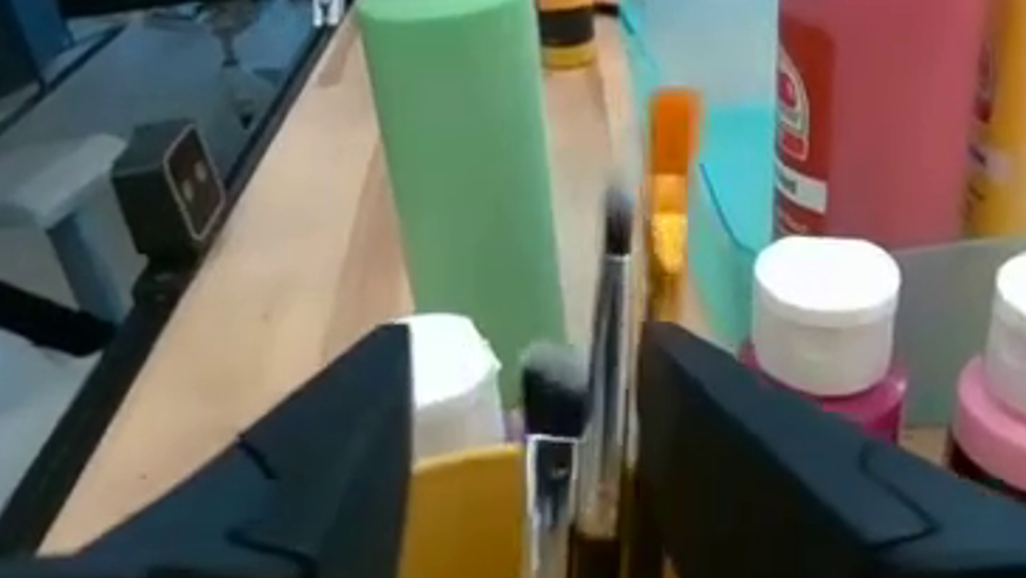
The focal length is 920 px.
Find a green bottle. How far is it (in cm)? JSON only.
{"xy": [446, 18], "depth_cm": 23.9}
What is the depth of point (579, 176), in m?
0.433
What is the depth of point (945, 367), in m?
0.253
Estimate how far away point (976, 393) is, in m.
0.179
